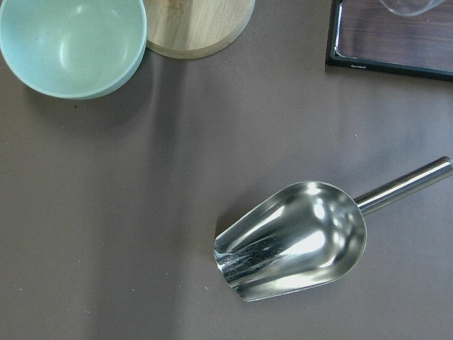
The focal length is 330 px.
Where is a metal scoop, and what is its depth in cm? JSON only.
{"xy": [294, 241], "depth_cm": 31.9}
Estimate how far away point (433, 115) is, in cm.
35.3
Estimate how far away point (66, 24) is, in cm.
34.1
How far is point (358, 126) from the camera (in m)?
0.350
